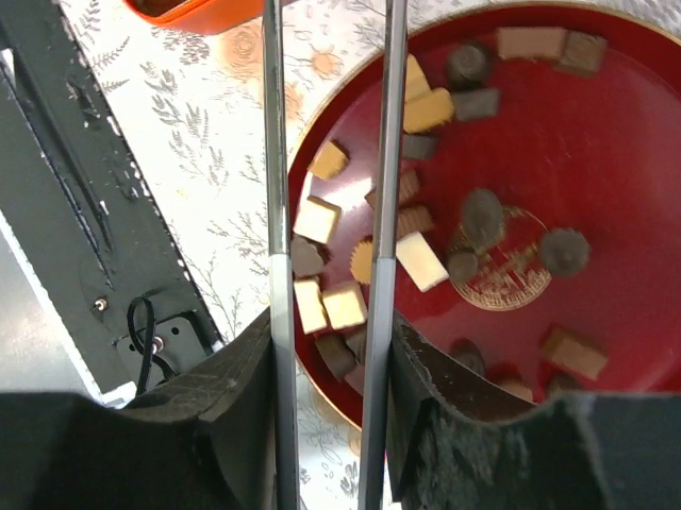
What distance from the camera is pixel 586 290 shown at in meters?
0.304

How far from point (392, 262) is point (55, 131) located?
12.82 inches

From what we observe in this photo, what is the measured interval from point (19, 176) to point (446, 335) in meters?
0.336

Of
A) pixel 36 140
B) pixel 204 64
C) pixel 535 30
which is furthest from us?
pixel 36 140

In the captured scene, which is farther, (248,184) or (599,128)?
(248,184)

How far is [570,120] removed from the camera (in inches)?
11.14

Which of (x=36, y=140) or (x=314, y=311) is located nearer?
(x=314, y=311)

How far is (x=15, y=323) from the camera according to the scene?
36.8cm

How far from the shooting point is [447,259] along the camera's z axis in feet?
0.989

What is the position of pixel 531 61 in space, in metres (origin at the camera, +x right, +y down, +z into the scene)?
(0.114, -0.116, 0.276)

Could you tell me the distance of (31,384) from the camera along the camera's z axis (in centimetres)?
38.0

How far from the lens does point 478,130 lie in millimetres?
290

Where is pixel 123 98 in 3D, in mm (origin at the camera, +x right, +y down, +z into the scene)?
(-152, -110, 321)

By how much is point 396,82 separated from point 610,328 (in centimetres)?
27.4

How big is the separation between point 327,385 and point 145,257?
165mm

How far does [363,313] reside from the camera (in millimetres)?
315

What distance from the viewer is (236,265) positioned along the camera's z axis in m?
0.336

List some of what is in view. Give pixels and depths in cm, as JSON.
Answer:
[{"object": "red plate", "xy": [646, 159], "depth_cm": 28.3}]
